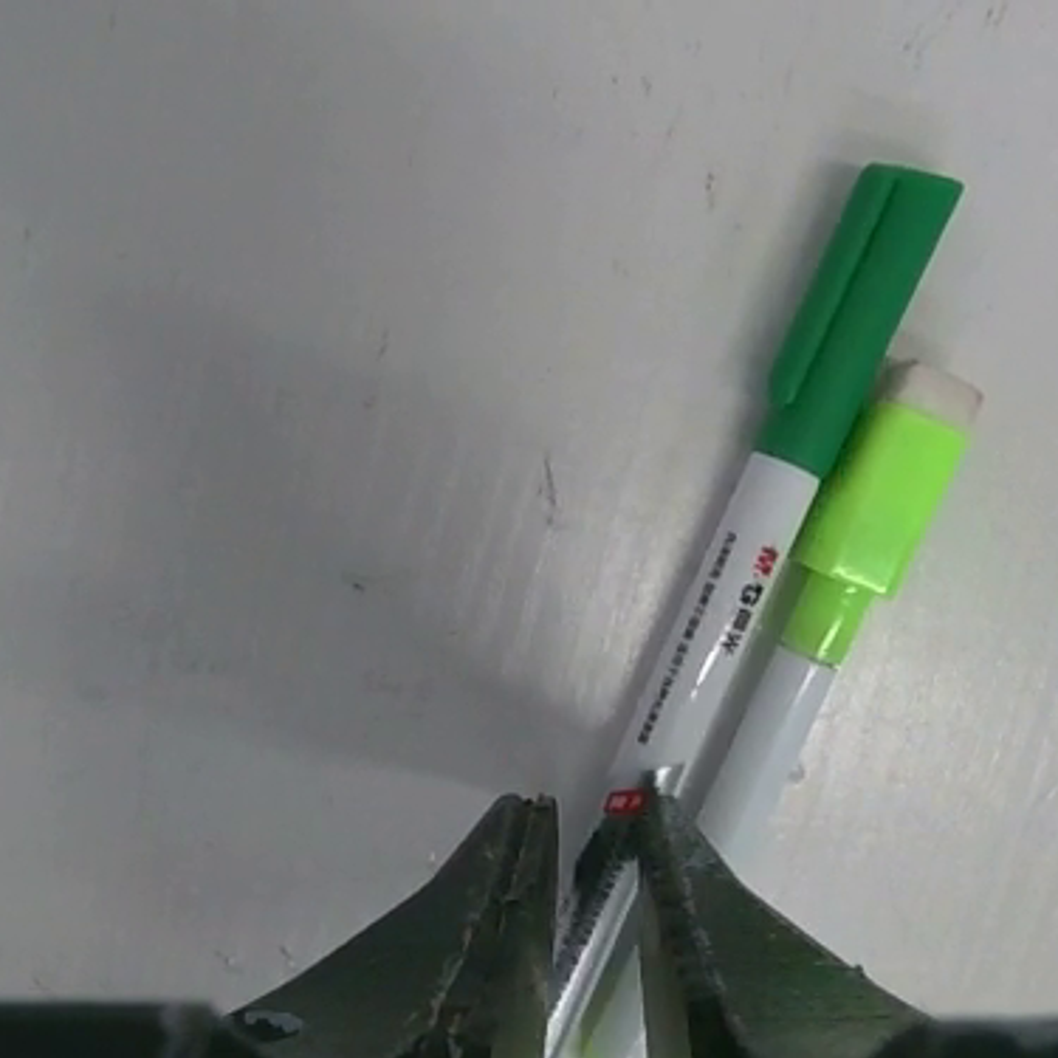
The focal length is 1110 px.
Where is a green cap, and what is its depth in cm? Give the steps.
Location: (822, 379)
Endpoints: (784, 459), (916, 169)
Size in the image = √((916 - 784)² + (459 - 169)²) = 319 px
Actual size ≈ 4.0 cm
Distance = focal length × actual size / size in the image = 1110 × 4.0 / 319 = 13.9 cm
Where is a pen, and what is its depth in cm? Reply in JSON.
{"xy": [878, 503], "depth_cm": 14.5}
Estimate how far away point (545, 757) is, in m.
0.156
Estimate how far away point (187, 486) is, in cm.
14.1
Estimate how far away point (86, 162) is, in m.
0.132
